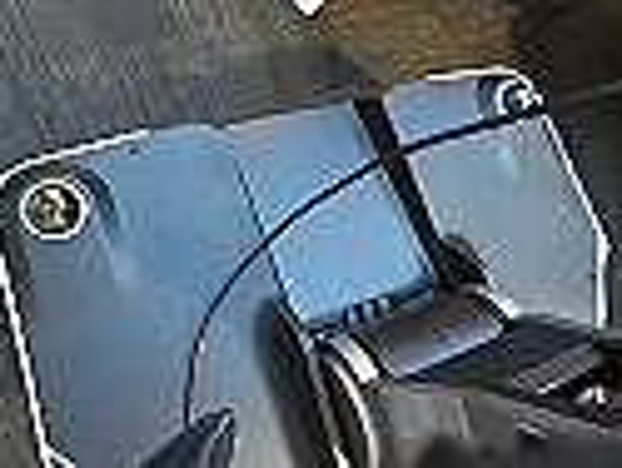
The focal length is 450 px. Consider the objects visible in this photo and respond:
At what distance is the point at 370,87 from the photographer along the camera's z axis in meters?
0.81

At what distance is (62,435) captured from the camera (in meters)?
0.34

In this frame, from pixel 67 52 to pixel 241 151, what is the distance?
1.227 feet

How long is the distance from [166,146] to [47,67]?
0.34 metres

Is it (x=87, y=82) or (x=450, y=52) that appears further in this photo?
(x=450, y=52)

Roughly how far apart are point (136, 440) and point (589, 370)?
0.33 metres

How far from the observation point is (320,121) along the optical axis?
1.635 ft

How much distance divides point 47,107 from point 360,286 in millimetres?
500

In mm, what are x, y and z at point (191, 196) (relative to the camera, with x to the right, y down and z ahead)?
(-113, -35, 417)

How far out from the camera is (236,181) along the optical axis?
437 mm

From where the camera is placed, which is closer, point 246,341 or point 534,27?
point 246,341

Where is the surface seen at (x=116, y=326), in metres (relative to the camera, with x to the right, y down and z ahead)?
(-0.167, 0.079, 0.372)

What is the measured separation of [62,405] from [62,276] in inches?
4.14

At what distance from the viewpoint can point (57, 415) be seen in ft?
1.12

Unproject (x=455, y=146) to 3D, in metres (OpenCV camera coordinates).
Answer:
(0.168, -0.101, 0.533)

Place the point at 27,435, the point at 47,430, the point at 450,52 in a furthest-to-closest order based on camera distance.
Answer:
1. the point at 450,52
2. the point at 27,435
3. the point at 47,430

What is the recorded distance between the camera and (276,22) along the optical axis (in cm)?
75.2

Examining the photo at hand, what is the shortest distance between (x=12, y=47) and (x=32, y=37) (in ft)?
0.10

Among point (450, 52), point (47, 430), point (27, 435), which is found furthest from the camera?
point (450, 52)

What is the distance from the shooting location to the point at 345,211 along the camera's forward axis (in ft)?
1.58

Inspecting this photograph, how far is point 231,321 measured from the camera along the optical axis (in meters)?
0.40

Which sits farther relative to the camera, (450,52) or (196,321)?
(450,52)

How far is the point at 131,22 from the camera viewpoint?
26.10 inches
